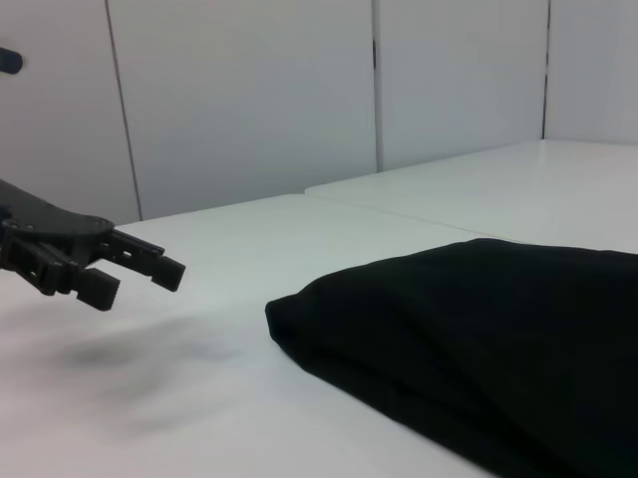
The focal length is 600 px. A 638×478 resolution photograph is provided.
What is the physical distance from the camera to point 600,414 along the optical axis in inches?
12.10

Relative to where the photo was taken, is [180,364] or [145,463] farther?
[180,364]

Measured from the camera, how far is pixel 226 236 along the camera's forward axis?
27.28 inches

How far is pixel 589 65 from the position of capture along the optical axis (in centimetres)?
112.4

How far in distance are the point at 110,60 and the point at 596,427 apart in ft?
2.468

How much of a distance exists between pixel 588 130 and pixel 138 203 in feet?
2.742

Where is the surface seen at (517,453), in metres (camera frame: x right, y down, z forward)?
(0.091, 0.101, 0.287)

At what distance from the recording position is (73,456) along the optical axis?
30.4cm

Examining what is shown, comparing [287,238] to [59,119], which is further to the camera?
[59,119]

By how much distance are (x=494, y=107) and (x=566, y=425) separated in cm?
94.1

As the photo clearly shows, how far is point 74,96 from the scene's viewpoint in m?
0.815

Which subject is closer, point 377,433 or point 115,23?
point 377,433

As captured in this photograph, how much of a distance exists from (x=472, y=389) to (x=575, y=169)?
69.0 centimetres

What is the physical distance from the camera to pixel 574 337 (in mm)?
385

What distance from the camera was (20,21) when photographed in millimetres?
768

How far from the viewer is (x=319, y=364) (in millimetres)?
373

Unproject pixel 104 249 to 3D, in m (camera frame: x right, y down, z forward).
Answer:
(-0.146, 0.006, 0.401)
